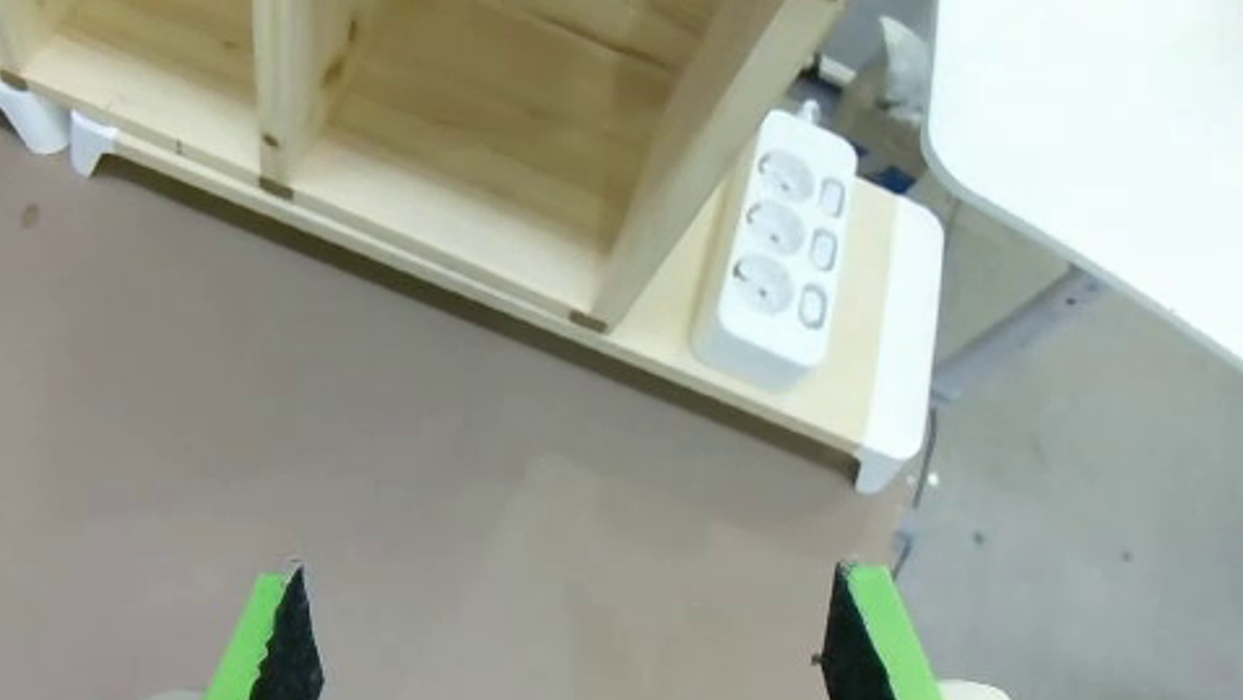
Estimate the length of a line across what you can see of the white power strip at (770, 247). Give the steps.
Physical span ≈ 7.6 cm
Edges: (720, 235), (841, 266)
Span in pixels = √((841 − 720)² + (266 − 235)²) = 125 px
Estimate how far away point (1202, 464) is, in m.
1.863
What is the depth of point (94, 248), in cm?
53.0
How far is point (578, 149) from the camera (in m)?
0.556
